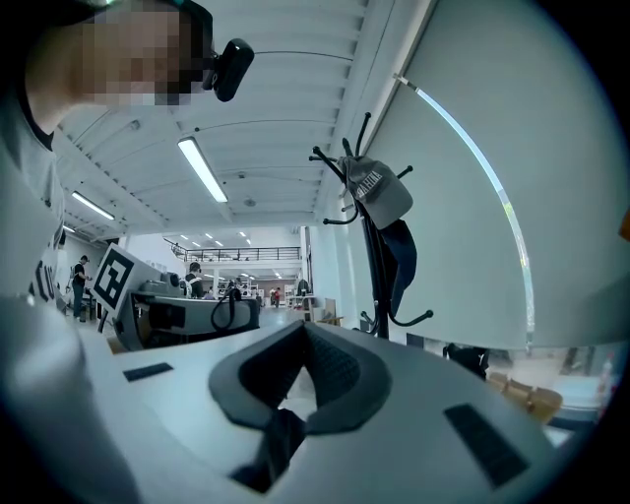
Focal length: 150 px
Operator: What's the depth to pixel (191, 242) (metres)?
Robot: 3.431 metres
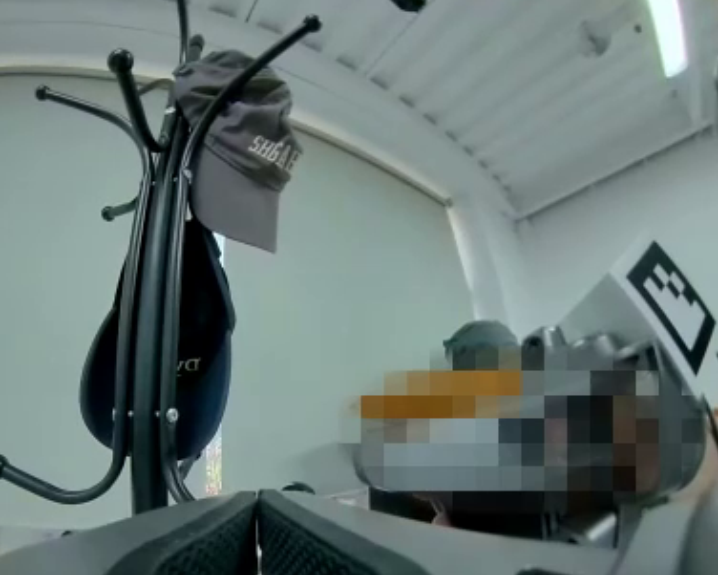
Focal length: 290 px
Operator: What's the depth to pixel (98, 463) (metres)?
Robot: 0.432 metres
